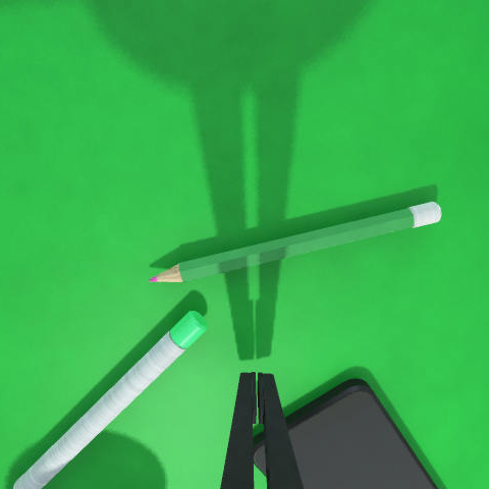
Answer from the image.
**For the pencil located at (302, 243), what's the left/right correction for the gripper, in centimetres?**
2 centimetres to the right.

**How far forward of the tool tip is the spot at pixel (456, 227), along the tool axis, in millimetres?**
Approx. 16 millimetres.

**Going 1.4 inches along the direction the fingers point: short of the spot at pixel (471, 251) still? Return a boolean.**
False

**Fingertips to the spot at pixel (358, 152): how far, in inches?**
Approx. 4 inches.

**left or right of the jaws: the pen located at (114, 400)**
Left.

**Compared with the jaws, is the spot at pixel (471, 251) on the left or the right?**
Right.

